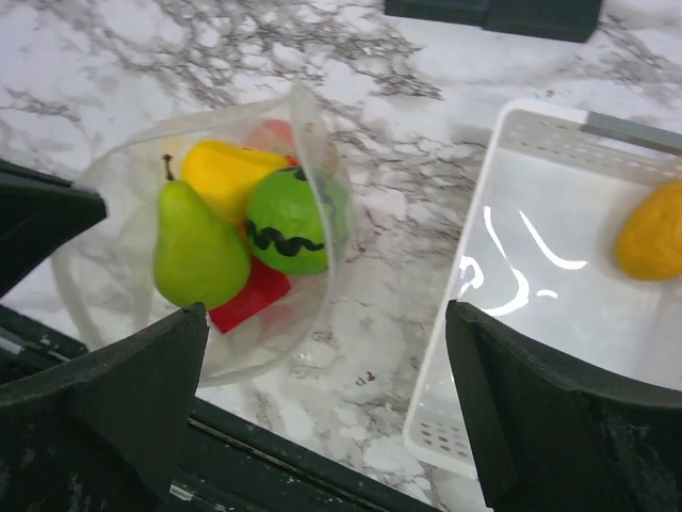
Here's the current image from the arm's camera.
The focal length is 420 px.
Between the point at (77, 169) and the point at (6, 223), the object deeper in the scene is the point at (77, 169).
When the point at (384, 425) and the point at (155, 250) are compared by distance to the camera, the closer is the point at (155, 250).
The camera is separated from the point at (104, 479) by 85mm.
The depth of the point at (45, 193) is 177mm.
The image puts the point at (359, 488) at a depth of 413mm.
